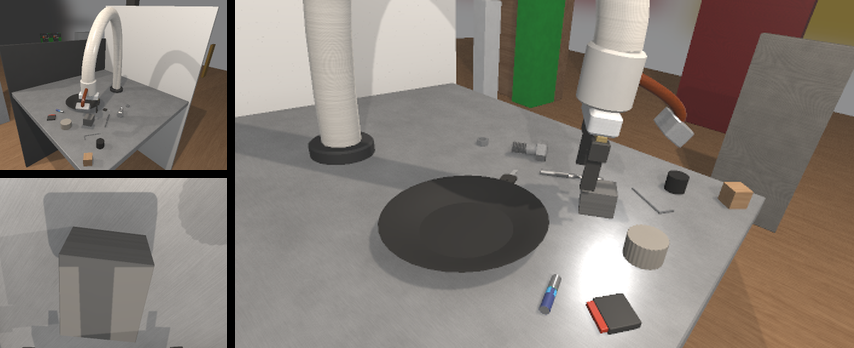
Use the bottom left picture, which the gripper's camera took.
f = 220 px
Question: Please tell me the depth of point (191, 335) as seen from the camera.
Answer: Roughly 0.158 m

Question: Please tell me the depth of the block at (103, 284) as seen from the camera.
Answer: Roughly 0.097 m

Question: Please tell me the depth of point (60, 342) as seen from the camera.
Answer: Roughly 0.164 m

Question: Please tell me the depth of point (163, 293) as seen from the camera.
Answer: Roughly 0.142 m

